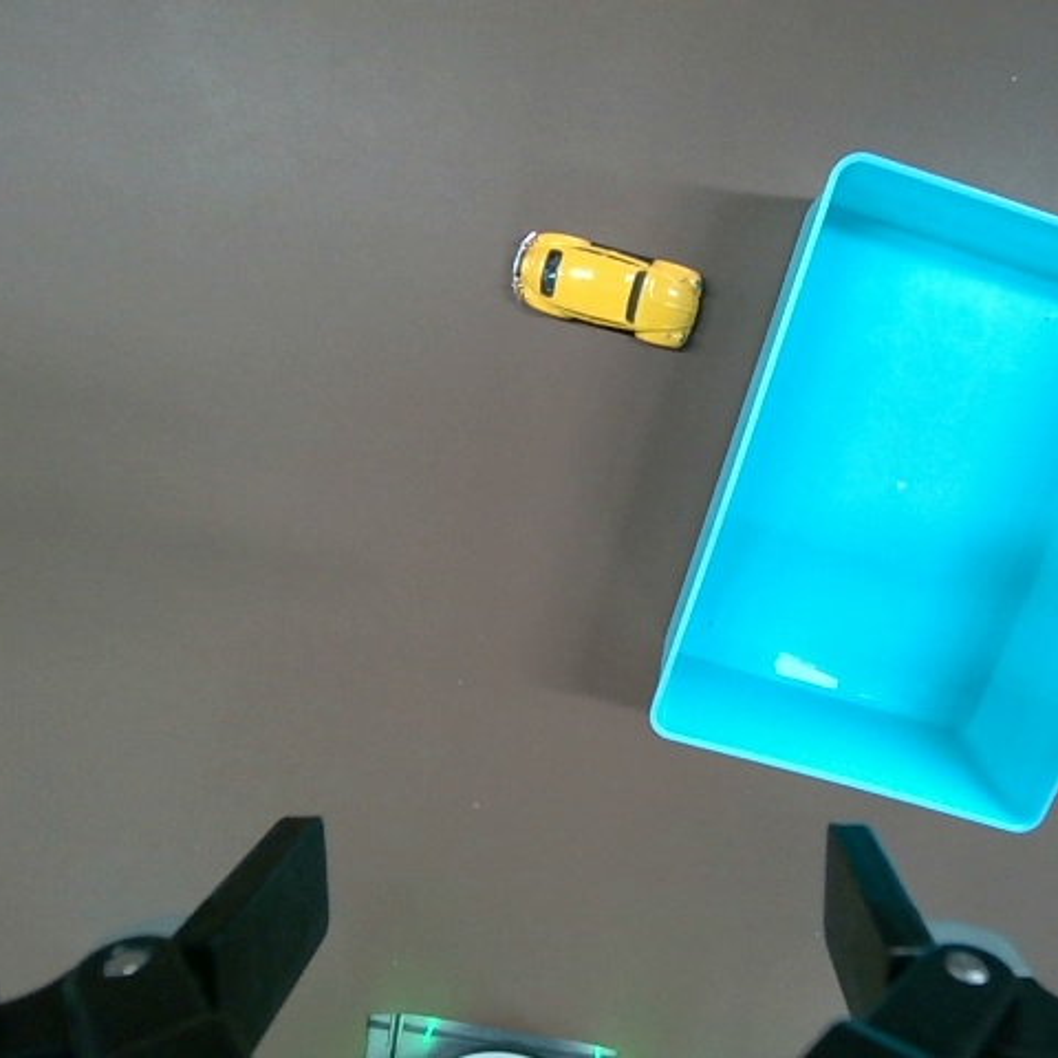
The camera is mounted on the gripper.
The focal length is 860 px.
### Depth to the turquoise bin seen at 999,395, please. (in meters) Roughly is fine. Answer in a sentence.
The camera is separated from the turquoise bin seen at 999,395 by 0.53 meters.

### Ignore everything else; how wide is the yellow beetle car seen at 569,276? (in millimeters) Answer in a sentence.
In reality, the yellow beetle car seen at 569,276 is 45 millimeters wide.

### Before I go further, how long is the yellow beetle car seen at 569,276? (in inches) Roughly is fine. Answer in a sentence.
In the real world, the longest dimension of the yellow beetle car seen at 569,276 is about 4 inches.

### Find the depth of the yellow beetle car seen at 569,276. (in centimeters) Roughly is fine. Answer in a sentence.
The range from the camera to the yellow beetle car seen at 569,276 is 49 centimeters.

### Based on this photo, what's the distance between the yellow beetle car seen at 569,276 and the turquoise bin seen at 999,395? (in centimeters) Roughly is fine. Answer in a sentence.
From the yellow beetle car seen at 569,276 to the turquoise bin seen at 999,395 it is 28 centimeters.

